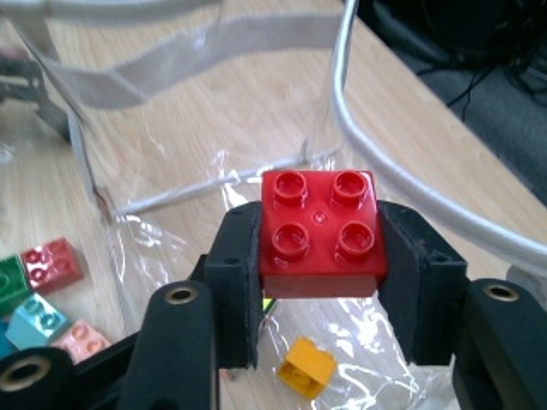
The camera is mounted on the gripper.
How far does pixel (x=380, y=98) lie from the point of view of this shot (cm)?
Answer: 44.4 cm
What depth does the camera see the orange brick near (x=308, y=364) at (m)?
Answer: 0.242 m
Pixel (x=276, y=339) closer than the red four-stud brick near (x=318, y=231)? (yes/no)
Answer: no
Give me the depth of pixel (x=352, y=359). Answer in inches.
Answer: 11.0 in
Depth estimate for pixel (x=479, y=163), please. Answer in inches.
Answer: 15.8 in
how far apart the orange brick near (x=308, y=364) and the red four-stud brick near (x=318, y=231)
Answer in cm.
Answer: 17.5 cm
